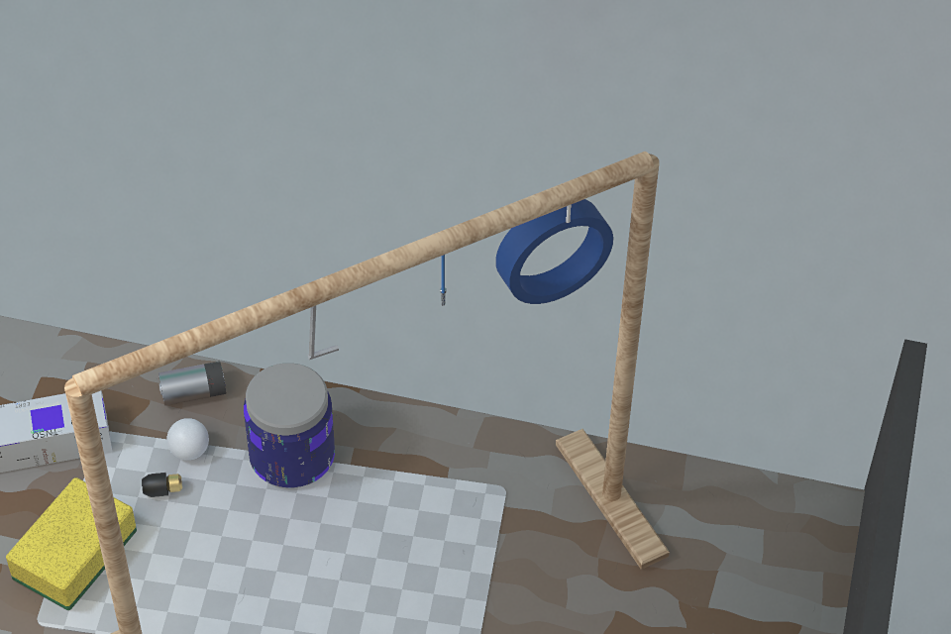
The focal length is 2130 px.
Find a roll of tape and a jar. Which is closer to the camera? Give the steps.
Roll of tape: pixel (565, 272), depth ≈ 173.6 cm
Jar: pixel (289, 425), depth ≈ 194.7 cm
Comparison: 173.6 < 194.7
Closer: roll of tape
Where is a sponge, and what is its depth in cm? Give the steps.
Location: (64, 547)
Endpoints: (36, 520), (99, 575)
Size in pixels = √((99 − 36)² + (575 − 520)²) = 84 px
Real size ≈ 7.6 cm
Distance from the camera = focal length × real size / size in pixels = 2130 × 7.6 / 84 = 192.7 cm
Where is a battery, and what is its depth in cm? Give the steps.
Location: (191, 383)
Endpoints: (159, 389), (223, 377)
Size in pixels = √((223 − 159)² + (389 − 377)²) = 65 px
Real size ≈ 6.2 cm
Distance from the camera = focal length × real size / size in pixels = 2130 × 6.2 / 65 = 203.2 cm
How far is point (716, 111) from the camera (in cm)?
355.1
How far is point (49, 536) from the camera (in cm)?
193.9
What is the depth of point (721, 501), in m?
2.021
